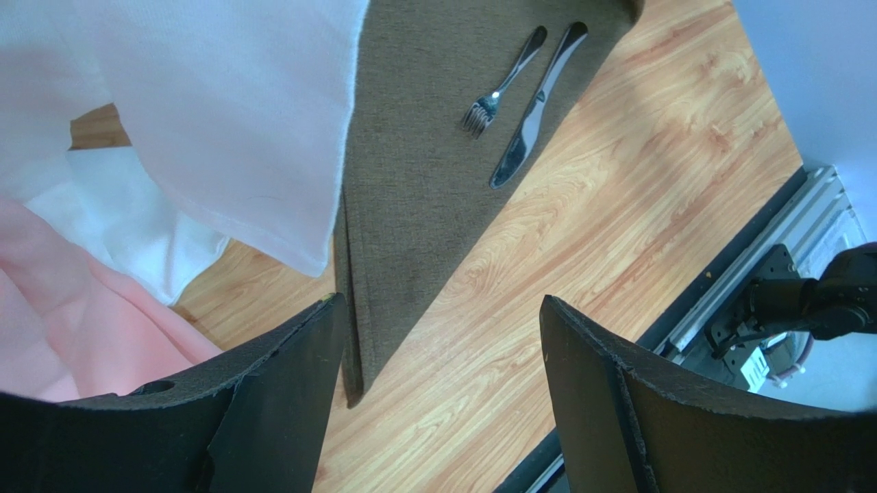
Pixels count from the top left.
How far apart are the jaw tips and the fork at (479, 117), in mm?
Looks like 297 millimeters.

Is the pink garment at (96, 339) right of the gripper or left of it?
Pretty sure it's left.

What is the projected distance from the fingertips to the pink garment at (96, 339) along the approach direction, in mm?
Around 34 millimeters forward.

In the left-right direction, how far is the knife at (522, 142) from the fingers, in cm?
Around 7.2 centimeters right.

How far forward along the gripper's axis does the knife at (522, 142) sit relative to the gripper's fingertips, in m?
Still 0.271 meters.

